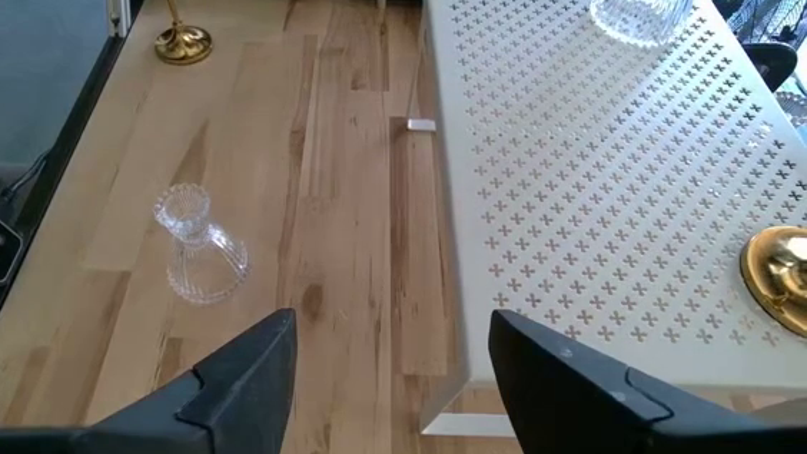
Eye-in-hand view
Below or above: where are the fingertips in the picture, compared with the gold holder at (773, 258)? Below.
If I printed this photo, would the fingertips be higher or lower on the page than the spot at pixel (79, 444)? Higher.
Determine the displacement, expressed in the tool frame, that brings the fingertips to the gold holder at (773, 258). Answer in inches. Right by 8.0 inches, down by 1.3 inches, forward by 4.9 inches.
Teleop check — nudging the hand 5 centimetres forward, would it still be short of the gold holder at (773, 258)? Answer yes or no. Yes.
